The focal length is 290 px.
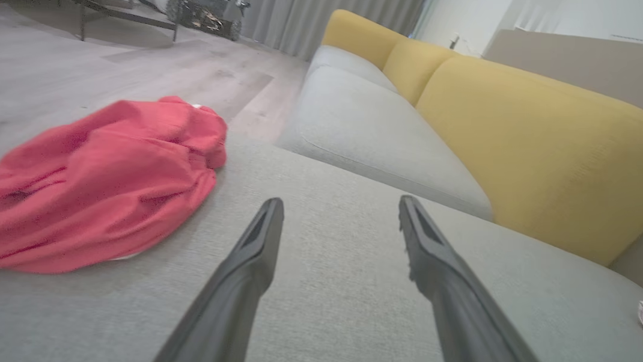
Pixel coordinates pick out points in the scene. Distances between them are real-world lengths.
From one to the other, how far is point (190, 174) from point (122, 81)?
4.590 ft

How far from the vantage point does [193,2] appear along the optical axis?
2784 millimetres

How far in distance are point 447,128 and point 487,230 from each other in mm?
804

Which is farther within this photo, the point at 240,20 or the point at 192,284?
the point at 240,20

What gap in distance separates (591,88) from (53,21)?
2614mm

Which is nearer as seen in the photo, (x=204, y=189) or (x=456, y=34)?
(x=204, y=189)

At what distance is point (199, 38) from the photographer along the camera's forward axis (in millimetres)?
2604

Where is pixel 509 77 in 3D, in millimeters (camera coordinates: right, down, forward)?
(631, -346, 937)

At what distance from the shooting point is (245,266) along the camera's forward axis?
0.078 m

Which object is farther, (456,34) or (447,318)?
(456,34)

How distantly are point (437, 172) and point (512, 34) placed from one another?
4.341 feet

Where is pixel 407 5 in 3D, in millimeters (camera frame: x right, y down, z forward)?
(984, -2008, 3264)

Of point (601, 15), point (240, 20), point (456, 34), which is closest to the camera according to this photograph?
point (601, 15)

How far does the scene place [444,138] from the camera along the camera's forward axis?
45.94 inches

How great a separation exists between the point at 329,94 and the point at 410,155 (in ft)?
1.247

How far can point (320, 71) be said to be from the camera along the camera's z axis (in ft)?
4.487

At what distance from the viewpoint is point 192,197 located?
25.9cm

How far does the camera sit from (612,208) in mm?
603

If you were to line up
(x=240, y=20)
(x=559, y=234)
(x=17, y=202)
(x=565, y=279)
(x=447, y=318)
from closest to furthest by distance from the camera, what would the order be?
(x=447, y=318), (x=17, y=202), (x=565, y=279), (x=559, y=234), (x=240, y=20)

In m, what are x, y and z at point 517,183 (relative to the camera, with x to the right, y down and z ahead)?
(0.506, 0.005, 0.723)

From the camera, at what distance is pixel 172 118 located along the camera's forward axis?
0.866ft

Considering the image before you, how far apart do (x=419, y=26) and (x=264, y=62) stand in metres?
1.768

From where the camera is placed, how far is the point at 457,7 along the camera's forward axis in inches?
90.47
